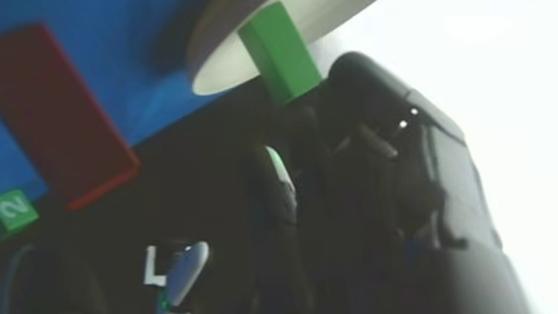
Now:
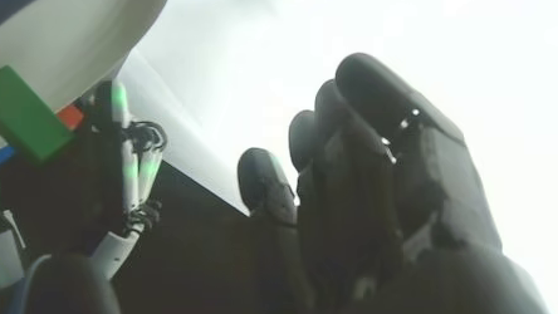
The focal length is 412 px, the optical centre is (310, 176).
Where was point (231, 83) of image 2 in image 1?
[445, 54]
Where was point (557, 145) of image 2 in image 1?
out of view
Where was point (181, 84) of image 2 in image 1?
[389, 47]
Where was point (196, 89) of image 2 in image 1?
[403, 55]
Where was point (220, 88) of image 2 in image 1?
[430, 57]
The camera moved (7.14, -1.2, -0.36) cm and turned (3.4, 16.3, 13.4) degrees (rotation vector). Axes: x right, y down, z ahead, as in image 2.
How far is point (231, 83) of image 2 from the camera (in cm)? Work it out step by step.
Same point in image 1: (445, 54)
Lens distortion: small
Without the rotation = (445, 54) rotated by (-3.4, -16.3, -13.4) degrees = (296, 71)
Disparity in x = 296 - 231 = 65 px
Pixels from centre = 296 - 310 = -14 px
Depth = (focal length * move right - pixels from centre * move ahead) / disparity = (412 * 7.14 - (-14) * (-0.36)) / 65 = (2941.68 - 5.04) / 65 = 2936.64 / 65 = 45.2 cm
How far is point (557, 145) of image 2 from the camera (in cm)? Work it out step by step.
Same point in image 1: out of view, so can't triangulate
Estimated depth ≈ 38.0 cm
